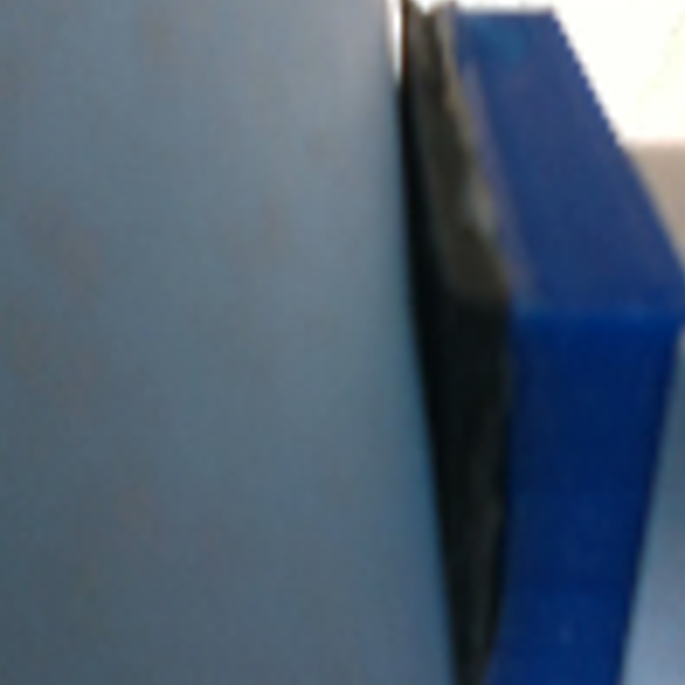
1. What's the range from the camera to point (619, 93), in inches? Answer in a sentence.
Looking through the camera, point (619, 93) is about 10.8 inches away.
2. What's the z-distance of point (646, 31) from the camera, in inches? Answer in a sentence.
Point (646, 31) has a depth from the camera of 10.6 inches.
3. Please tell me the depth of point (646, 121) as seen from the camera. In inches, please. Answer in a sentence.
The z-distance from the camera to point (646, 121) is 11.0 inches.
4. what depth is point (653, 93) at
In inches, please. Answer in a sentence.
The distance from the camera to point (653, 93) is 10.9 inches.
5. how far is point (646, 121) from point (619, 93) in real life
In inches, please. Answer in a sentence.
Measured point to point, point (619, 93) and point (646, 121) are 0.5 inches apart.
